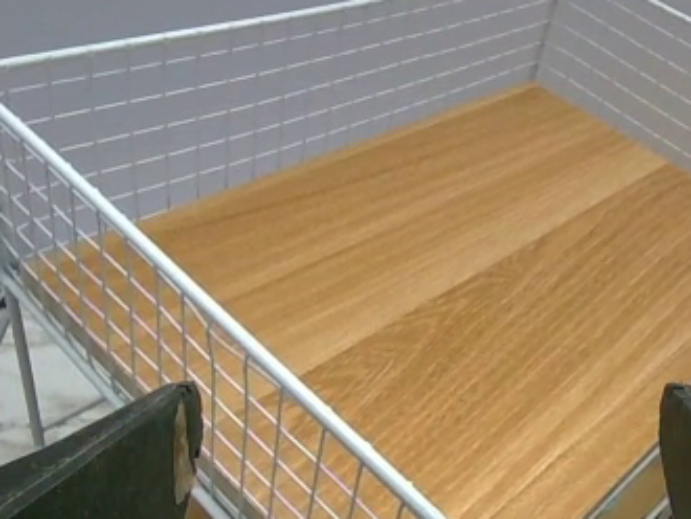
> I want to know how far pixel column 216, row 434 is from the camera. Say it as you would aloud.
ten inches
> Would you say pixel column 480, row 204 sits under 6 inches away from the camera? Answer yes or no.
no
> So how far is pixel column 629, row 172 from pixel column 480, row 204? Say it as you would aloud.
four inches
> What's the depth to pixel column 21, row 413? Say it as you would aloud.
twenty-nine inches
